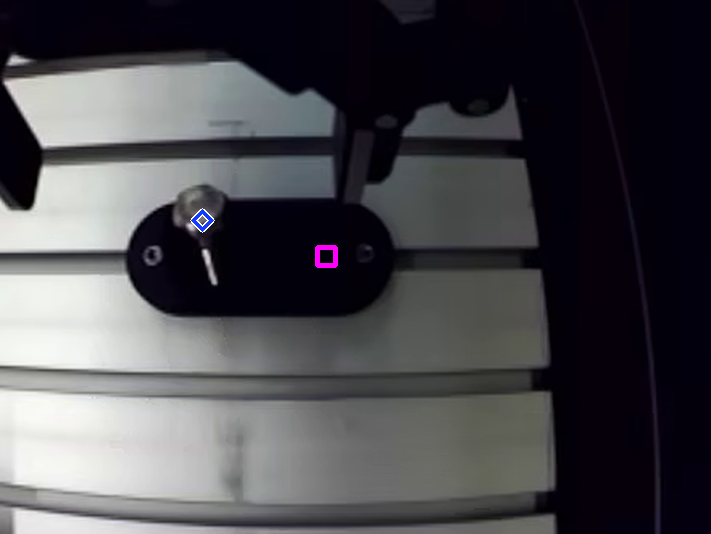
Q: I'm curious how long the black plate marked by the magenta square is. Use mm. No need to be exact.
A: 105 mm
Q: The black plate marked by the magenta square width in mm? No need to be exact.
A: 44 mm
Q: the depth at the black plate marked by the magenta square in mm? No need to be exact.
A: 231 mm
